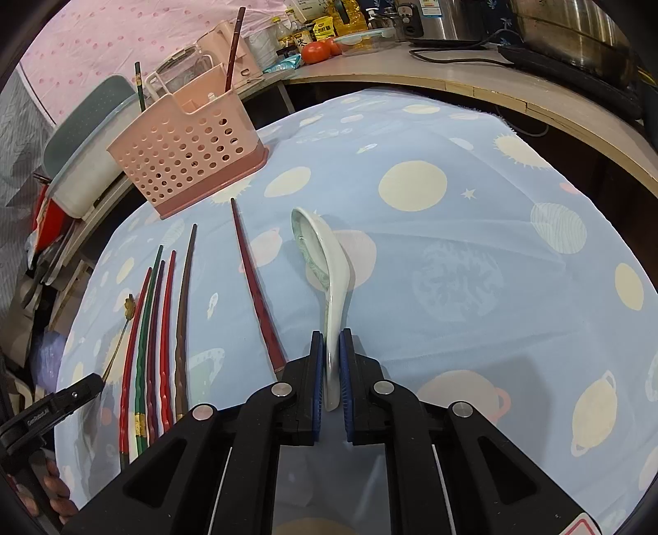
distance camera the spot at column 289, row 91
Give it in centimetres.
around 58.1 cm
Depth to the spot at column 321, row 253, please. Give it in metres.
around 0.154 m
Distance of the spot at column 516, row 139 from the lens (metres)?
around 0.183 m
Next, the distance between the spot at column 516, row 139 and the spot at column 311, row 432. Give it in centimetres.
around 29.6 cm
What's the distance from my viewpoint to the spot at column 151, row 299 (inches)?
around 8.2 in
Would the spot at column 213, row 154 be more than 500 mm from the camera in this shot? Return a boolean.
false
